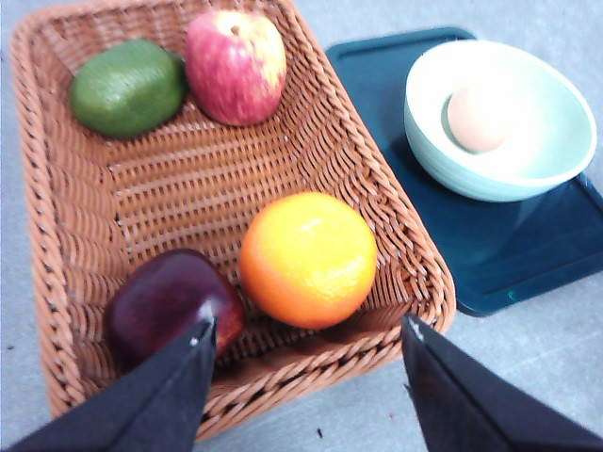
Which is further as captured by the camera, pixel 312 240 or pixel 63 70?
pixel 63 70

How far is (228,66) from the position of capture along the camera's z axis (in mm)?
276

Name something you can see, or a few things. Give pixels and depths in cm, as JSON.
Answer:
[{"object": "orange", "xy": [308, 260], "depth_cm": 21.6}, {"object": "apple", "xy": [236, 63], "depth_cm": 27.6}, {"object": "basket", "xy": [56, 235], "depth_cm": 21.4}, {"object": "dark purple fruit", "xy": [171, 302], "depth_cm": 19.8}, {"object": "green fruit", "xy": [126, 87], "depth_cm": 27.5}]

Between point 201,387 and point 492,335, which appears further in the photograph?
point 492,335

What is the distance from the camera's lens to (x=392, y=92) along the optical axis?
0.388 meters

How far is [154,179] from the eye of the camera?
298 mm

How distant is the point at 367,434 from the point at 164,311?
13.6 cm

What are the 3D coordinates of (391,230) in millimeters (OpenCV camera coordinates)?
(46, 3, 253)

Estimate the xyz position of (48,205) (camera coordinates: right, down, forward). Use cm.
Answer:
(-13.6, -1.0, 22.1)

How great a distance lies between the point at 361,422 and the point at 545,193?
23.8cm

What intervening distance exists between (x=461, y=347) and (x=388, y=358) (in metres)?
0.096

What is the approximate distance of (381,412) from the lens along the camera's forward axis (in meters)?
0.251

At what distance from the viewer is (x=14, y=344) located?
246mm

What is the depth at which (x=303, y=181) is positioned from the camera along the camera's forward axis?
0.316m

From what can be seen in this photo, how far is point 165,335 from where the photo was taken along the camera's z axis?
0.193 metres

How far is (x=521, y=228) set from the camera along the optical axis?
12.96 inches

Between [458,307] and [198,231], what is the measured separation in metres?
0.181
